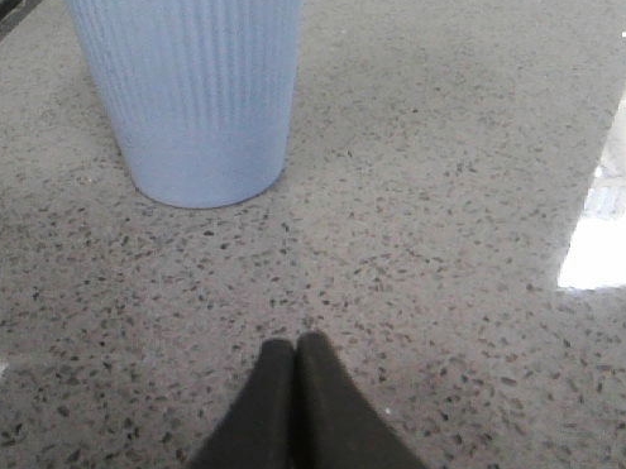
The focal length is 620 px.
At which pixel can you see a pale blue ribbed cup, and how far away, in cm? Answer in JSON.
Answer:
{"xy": [186, 58], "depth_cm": 16.6}

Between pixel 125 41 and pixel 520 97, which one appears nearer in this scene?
pixel 125 41

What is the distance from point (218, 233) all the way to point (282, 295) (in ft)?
0.12

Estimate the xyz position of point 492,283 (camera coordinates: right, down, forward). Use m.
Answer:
(0.052, 0.014, 0.182)

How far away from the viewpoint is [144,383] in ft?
0.50

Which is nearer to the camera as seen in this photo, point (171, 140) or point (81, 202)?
point (171, 140)

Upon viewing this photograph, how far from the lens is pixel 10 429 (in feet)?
0.47

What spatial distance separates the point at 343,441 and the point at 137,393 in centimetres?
8.7

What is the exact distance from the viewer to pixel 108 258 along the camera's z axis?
0.19 meters

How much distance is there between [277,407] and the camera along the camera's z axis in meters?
0.09

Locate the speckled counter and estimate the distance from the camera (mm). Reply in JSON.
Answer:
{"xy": [457, 240], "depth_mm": 197}

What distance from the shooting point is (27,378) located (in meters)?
0.15

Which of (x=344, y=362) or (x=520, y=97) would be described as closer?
(x=344, y=362)

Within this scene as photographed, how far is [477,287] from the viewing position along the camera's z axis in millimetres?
181

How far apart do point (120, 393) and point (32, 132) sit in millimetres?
143

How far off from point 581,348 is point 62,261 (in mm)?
149

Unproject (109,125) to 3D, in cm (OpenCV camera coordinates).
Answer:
(-8.4, -4.5, 25.3)

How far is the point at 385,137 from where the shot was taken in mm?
246

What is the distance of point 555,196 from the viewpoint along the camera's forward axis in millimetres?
216
